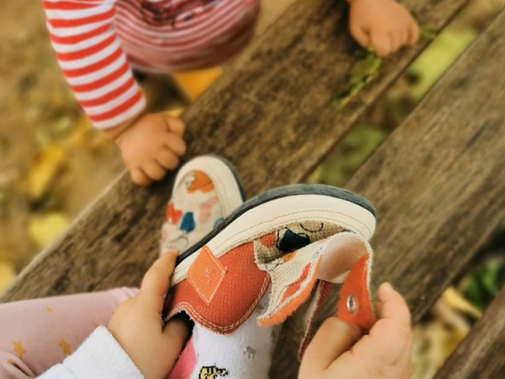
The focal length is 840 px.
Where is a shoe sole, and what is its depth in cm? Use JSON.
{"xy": [282, 215], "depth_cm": 54.6}
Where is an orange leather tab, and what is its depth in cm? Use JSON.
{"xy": [356, 297], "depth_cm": 51.0}
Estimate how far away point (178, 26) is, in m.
0.733
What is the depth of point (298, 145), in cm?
68.4
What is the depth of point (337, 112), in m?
0.685
